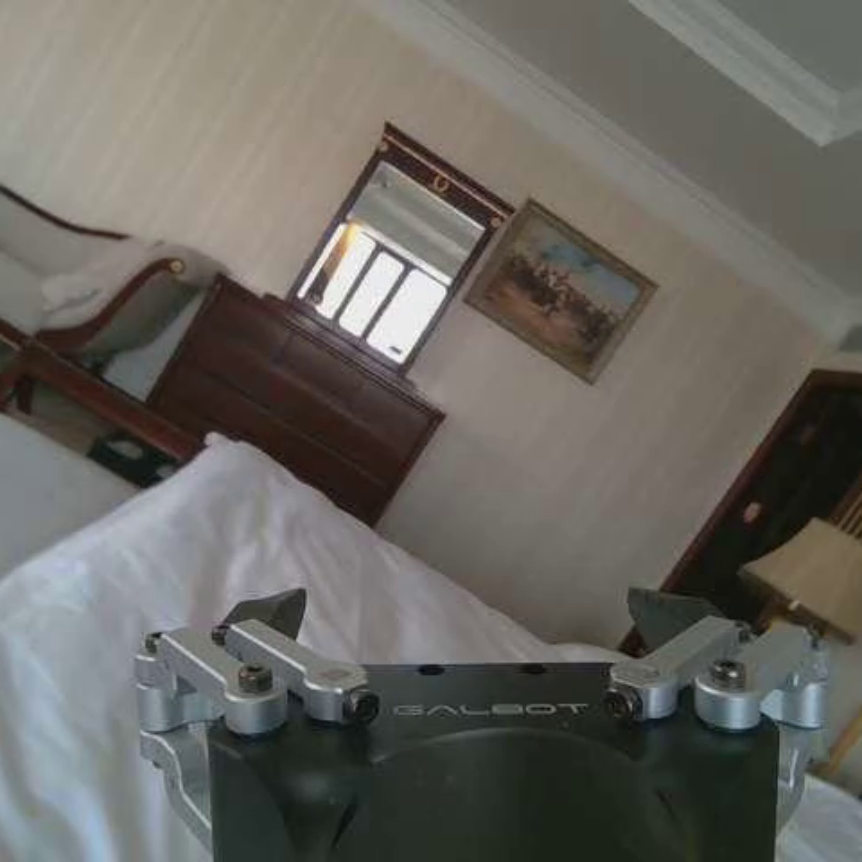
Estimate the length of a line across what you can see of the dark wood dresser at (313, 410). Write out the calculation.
Real span: about 114.0 cm
Endpoints: (185, 336), (411, 467)
Span in pixels = sqrt((411 - 185)^2 + (467 - 336)^2) = 261 px
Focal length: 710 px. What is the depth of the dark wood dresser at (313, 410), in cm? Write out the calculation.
Distance = focal length * real span / span in pixels = 710 * 114.0 / 261 = 310.1 cm
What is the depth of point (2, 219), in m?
3.255
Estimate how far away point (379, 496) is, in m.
3.223
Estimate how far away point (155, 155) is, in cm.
336.6
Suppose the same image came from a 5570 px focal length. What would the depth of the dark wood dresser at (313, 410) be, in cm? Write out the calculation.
Distance = focal length * real span / span in pixels = 5570 * 114.0 / 261 = 2432.9 cm
